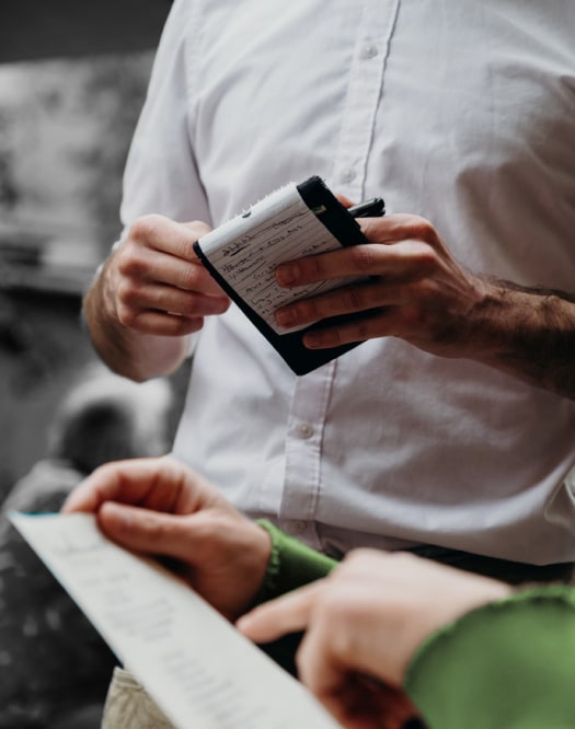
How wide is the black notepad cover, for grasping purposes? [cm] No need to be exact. approximately 10 centimeters
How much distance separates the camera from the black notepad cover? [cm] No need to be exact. approximately 82 centimeters
